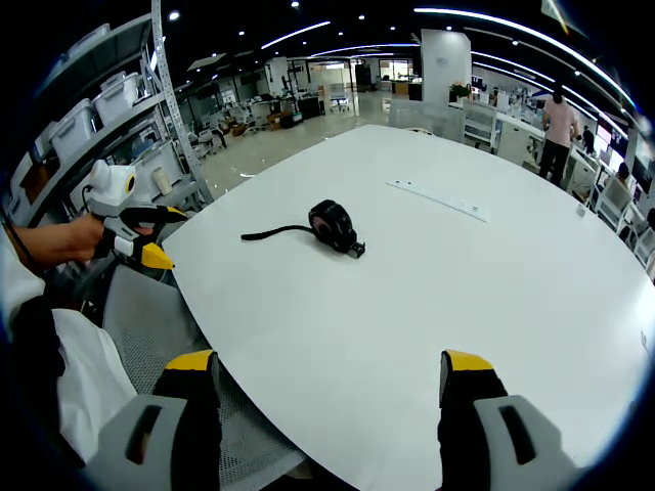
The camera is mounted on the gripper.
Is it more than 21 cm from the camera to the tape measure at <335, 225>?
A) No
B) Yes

B

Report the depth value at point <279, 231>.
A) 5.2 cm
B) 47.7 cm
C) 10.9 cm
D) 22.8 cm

B

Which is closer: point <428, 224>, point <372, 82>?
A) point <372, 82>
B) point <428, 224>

B

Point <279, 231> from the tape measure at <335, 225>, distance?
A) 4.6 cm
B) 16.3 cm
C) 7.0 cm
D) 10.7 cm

B

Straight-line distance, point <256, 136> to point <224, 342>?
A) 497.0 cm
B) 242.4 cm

A

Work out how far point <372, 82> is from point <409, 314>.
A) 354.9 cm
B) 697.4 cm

B

